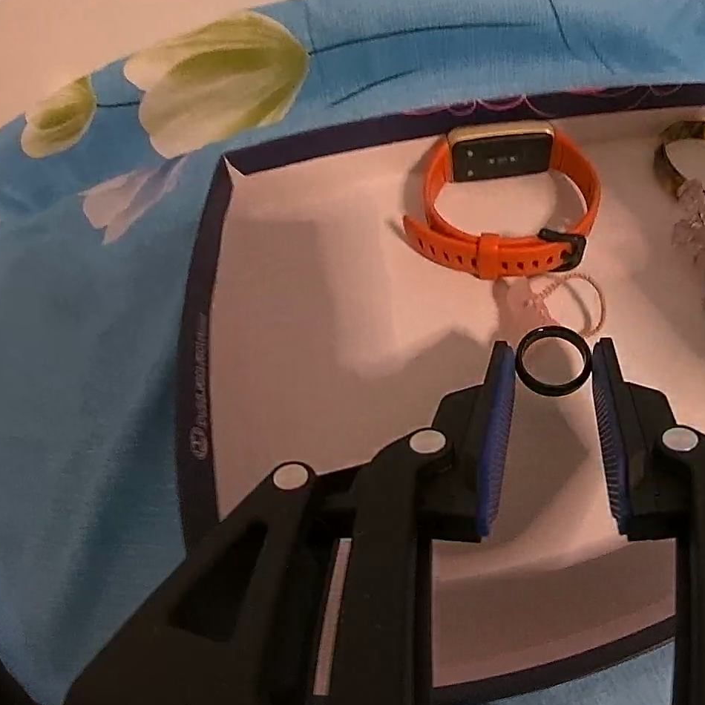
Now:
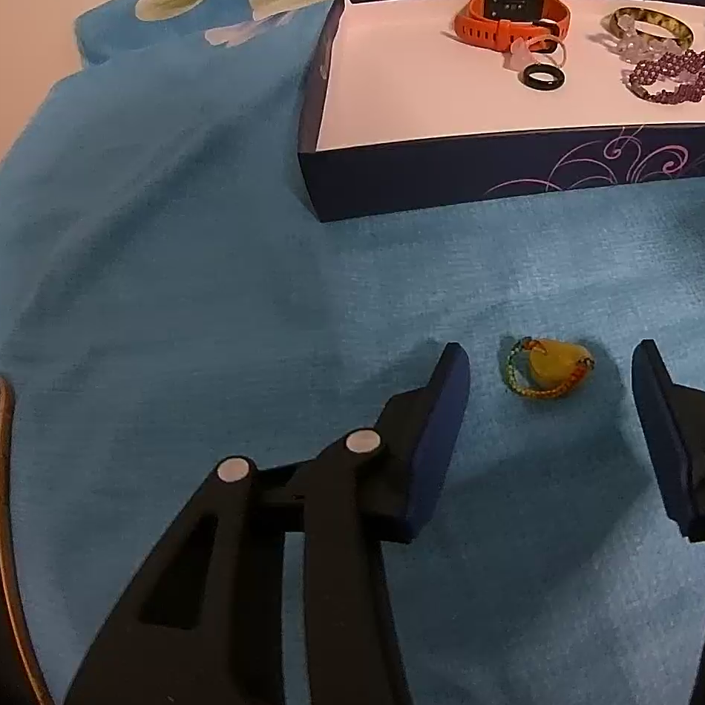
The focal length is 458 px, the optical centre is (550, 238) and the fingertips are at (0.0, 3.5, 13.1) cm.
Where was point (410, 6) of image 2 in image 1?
[334, 168]
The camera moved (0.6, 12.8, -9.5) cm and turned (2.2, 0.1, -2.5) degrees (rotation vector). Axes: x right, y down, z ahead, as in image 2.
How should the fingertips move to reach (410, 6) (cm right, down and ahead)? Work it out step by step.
Same point in image 1: (334, 168)
Lens distortion: too large to triangulate
Depth by eye ≈ 26.4 cm
Right of the camera ≈ -9.2 cm
Down from the camera ≈ -15.3 cm
From the fingertips = (right, down, depth) - fingertips = (-9.2, -15.3, 26.4) - (0.0, 3.5, 13.1) = (-9.2, -18.8, 13.3) cm
Between the fingers? no
